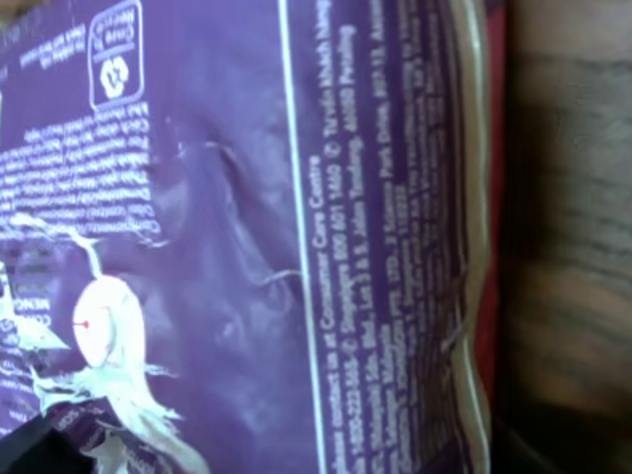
> distance from camera to the point at (468, 332) in inches?
~2.9 inches
> Tell me the distance from the viewpoint to the point at (34, 265). I need it in inches.
~3.7 inches
> Please tell me the depth of the point at (581, 345) as seen from the camera. I need it in inches.
~3.4 inches
> How far would I have to move to get from the point at (376, 441) to the point at (428, 436) in a straight line in inches?
~0.3 inches
> Find the distance between the point at (376, 441) and the camera. I need it in inches.
~2.6 inches
